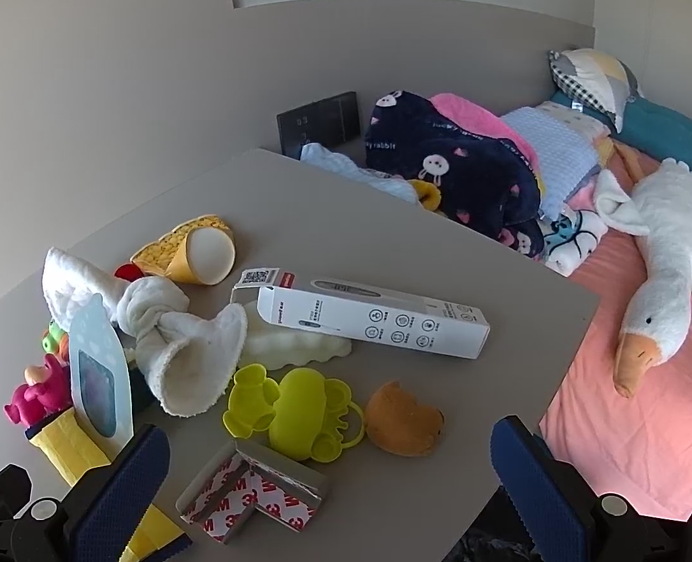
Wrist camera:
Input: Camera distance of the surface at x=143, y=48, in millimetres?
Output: 361
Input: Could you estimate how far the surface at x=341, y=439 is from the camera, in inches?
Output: 8.5
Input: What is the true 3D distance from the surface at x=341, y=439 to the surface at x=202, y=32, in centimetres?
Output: 48.8
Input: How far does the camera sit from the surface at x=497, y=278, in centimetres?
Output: 32.0
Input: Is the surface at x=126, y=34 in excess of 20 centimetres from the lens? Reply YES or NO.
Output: YES
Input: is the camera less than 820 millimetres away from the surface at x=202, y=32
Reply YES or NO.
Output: YES
